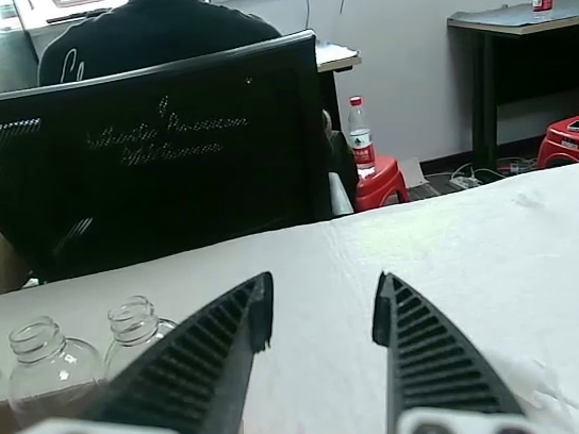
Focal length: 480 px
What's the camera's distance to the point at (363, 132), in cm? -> Roughly 162.1 cm
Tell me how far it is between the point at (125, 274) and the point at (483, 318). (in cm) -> Roughly 36.1 cm
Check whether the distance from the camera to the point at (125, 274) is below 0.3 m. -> No
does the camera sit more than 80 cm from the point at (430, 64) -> Yes
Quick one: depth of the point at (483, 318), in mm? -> Roughly 357 mm
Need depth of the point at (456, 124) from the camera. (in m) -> Roughly 2.139 m
